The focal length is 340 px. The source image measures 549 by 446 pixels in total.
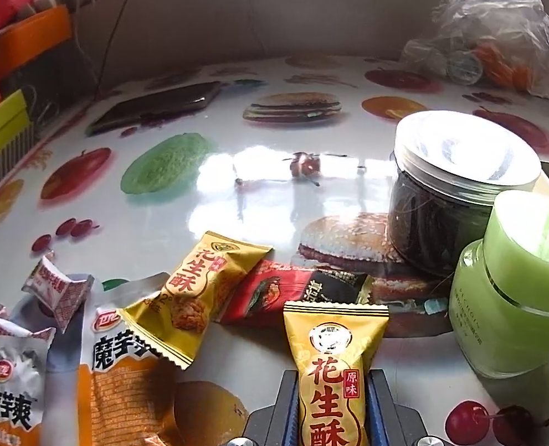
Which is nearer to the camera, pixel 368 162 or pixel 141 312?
pixel 141 312

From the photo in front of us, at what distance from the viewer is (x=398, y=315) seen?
139mm

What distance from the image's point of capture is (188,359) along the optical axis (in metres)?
0.121

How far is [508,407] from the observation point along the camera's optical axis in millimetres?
96

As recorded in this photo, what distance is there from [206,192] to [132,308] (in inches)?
4.47

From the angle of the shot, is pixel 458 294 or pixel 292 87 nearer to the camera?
pixel 458 294

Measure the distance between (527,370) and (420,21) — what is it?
536 mm

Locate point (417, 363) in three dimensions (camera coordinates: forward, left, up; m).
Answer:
(0.120, -0.057, -0.056)

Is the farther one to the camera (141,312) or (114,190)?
(114,190)

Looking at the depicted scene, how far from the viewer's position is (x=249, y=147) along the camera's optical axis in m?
0.269

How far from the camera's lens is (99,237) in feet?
0.706

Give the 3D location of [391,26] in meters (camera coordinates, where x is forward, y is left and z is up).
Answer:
(0.463, -0.168, 0.327)

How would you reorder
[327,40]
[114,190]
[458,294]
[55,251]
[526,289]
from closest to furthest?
[526,289] → [458,294] → [55,251] → [114,190] → [327,40]

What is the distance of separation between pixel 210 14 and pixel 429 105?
1.307 feet

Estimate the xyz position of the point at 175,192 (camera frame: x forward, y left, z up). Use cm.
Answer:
(23.7, 7.0, 2.4)

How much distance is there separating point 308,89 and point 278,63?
5.35 inches

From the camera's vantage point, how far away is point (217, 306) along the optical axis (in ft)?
0.481

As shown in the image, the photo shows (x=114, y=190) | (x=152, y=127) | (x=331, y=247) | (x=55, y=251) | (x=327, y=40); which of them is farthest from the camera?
(x=327, y=40)

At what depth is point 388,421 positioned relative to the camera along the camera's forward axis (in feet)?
0.248

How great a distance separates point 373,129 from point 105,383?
26.0 cm

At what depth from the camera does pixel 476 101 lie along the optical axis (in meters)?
0.326

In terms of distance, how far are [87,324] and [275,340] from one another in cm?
9.9

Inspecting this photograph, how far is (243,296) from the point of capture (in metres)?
0.154
